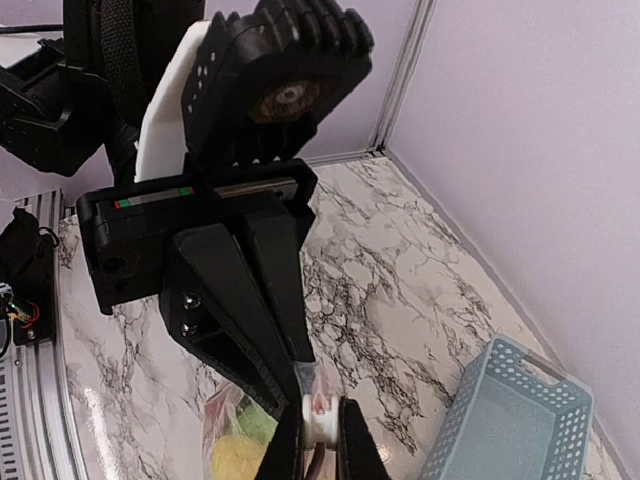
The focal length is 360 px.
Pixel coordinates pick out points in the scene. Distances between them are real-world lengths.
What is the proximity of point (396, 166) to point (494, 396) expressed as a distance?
1.731ft

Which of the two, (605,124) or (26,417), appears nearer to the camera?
(26,417)

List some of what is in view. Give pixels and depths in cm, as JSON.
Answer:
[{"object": "white zip slider", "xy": [320, 419], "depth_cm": 8.7}]

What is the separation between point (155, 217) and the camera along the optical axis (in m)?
0.111

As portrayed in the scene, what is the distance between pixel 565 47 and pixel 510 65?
117 millimetres

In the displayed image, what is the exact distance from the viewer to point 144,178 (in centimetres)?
12.5

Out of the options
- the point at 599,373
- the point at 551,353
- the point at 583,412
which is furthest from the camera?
the point at 551,353

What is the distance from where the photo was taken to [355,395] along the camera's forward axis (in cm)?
44.5

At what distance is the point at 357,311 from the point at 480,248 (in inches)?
12.75

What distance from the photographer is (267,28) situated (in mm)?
64

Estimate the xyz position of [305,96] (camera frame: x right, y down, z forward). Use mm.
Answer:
(-4, -37, 88)

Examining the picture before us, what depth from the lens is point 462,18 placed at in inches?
22.70

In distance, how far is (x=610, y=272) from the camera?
44.5cm

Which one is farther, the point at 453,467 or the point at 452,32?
the point at 452,32

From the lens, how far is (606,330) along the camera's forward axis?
0.458 m

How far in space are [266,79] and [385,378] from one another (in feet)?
1.527

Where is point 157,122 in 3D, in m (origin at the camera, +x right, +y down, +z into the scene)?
(-0.054, -0.039, 0.108)

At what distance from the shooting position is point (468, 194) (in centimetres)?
68.9
